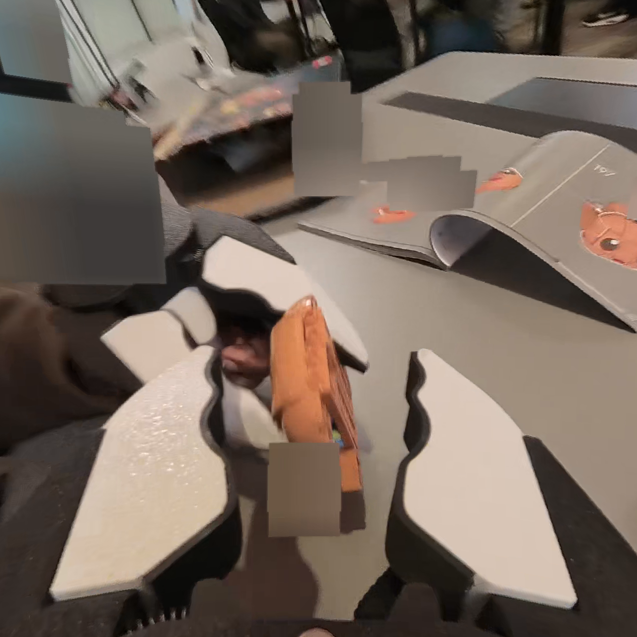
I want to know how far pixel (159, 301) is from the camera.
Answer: The z-distance from the camera to pixel (159, 301) is 7.5 inches.
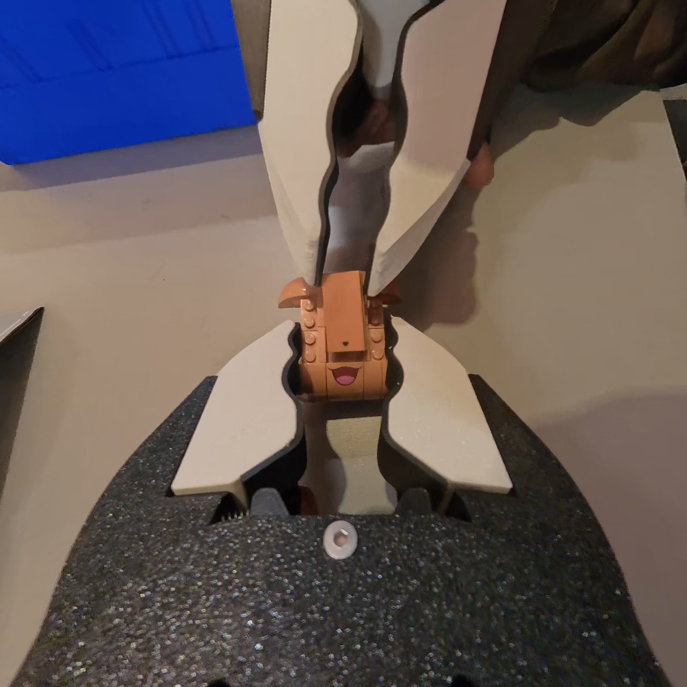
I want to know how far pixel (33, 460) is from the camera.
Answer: The z-distance from the camera to pixel (33, 460) is 6.3 inches.
